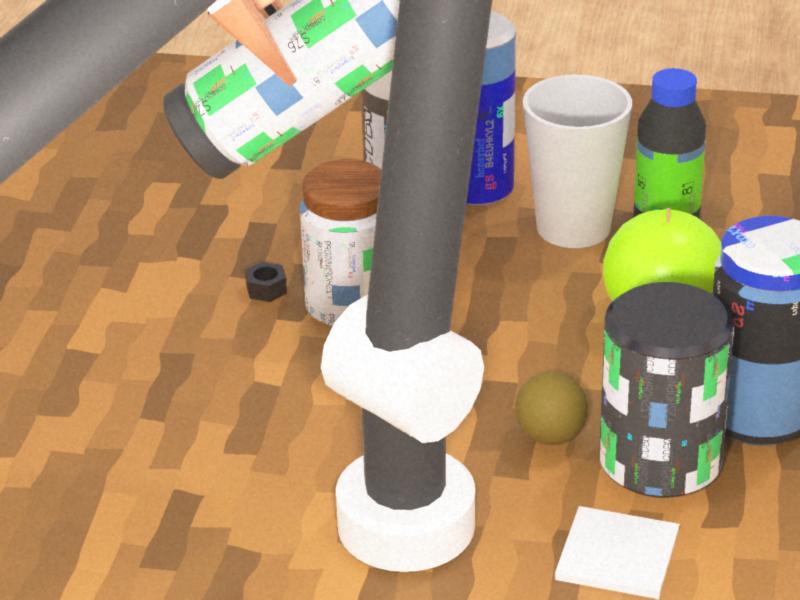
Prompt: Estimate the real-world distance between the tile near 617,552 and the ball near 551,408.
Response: That's roughly 0.3 feet.

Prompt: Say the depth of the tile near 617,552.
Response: About 4.1 feet.

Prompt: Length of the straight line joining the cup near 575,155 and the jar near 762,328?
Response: Roughly 0.8 feet in a straight line.

